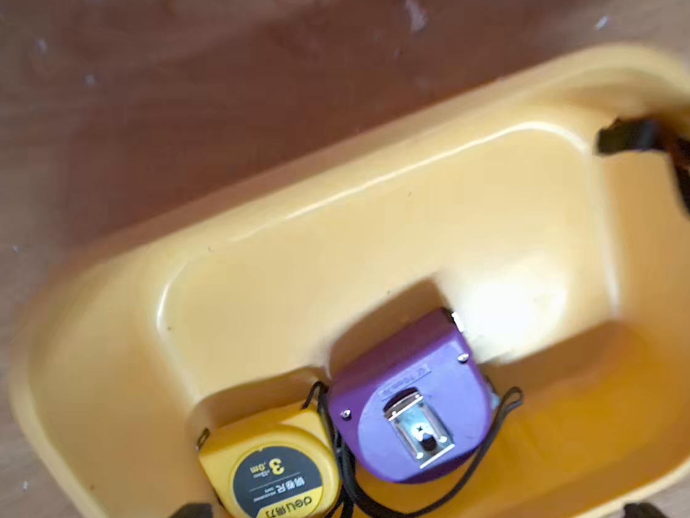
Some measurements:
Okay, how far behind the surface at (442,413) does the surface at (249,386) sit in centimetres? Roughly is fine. 3
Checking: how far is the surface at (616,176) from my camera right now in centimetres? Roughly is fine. 18
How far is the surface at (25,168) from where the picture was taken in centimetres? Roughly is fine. 19
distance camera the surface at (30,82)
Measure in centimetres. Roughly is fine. 19
